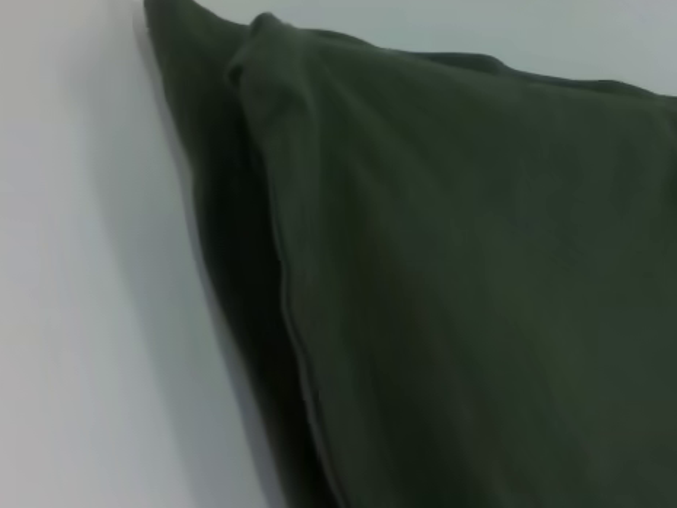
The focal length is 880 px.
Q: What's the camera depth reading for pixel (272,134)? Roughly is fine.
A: 0.25 m
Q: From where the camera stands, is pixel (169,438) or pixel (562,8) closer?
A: pixel (169,438)
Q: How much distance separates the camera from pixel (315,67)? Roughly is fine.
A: 0.28 m
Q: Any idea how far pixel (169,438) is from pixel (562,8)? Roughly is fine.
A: 0.30 m
